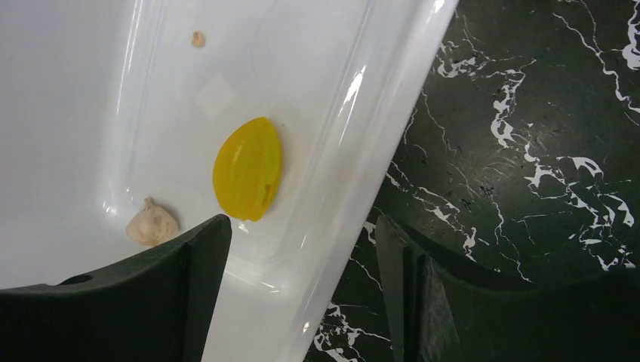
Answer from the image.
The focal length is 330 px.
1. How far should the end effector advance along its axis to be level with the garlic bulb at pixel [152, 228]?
Around 0.101 m.
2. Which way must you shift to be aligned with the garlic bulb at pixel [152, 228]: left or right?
Left.
